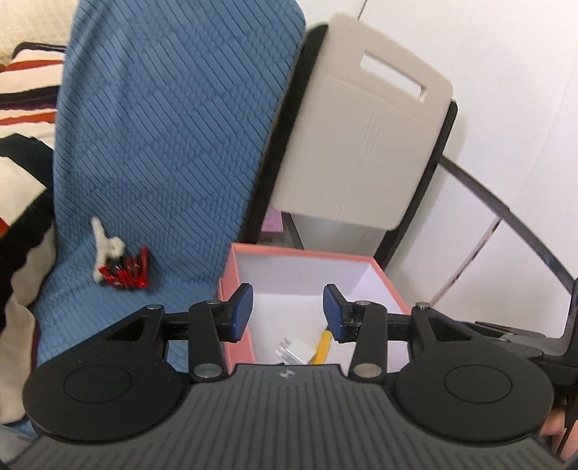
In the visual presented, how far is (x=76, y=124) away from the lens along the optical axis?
298mm

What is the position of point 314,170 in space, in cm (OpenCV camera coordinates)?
(4.1, -9.2, 43.1)

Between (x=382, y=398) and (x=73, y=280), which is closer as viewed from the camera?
(x=382, y=398)

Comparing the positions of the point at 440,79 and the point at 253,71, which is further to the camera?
the point at 440,79

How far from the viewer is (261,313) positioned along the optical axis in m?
0.493

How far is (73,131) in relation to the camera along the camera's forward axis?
301mm

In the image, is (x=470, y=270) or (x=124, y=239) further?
(x=470, y=270)

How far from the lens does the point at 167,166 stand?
1.219 feet

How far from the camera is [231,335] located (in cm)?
9.9

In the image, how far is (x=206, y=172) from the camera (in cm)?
38.8

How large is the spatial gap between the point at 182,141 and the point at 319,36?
24.7 cm

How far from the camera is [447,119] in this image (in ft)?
1.464

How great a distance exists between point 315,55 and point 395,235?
403 millimetres

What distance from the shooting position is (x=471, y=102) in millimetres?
492

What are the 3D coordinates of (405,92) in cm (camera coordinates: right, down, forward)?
(20.2, -23.5, 39.8)

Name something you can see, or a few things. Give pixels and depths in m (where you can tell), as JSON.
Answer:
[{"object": "plug", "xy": [294, 351], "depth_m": 0.416}, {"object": "pink box", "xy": [226, 286]}, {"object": "blue blanket", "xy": [163, 127], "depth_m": 0.342}]

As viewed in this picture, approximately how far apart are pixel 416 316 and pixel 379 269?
0.469 m

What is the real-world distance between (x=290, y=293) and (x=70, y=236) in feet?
1.479
